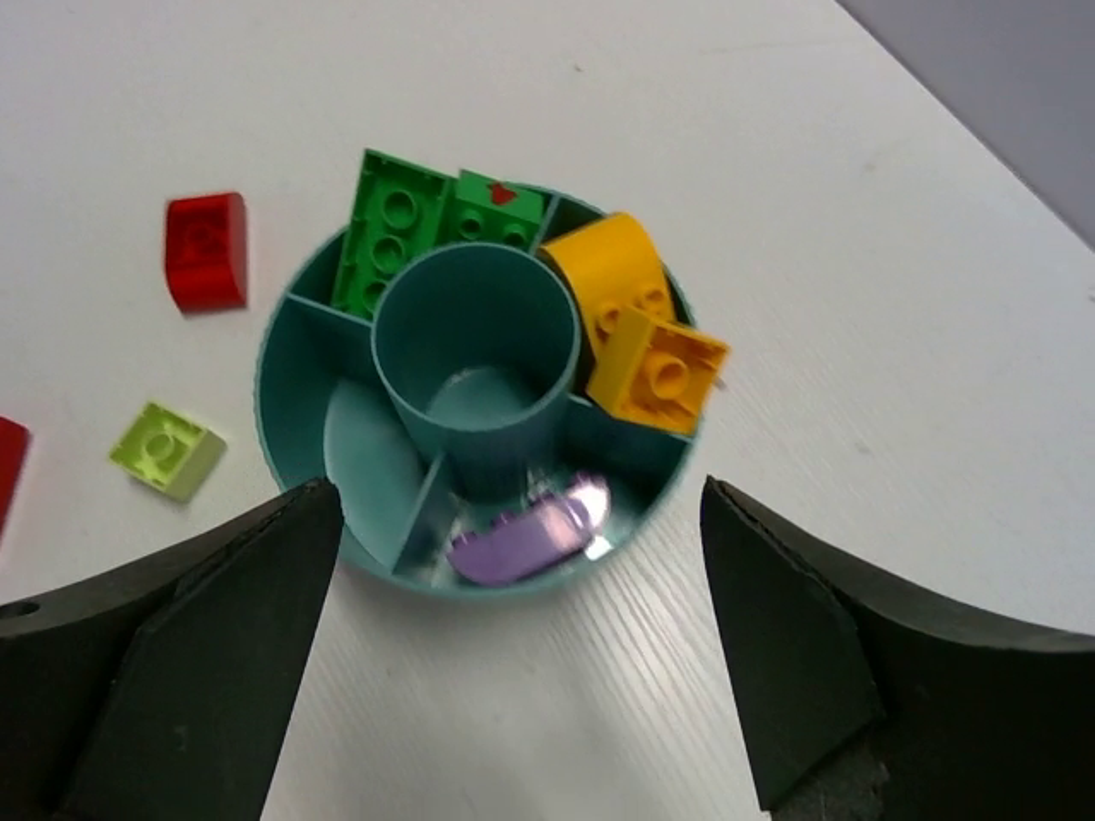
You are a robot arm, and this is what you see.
The actual length of the red lego at (207, 226) is close to 0.057 m.
The 3D distance between the purple lego at (565, 520) and the teal bowl at (329, 419) comes to 0.111 m.
The z-distance from the camera to the teal bowl at (329, 419) is 0.274 m.
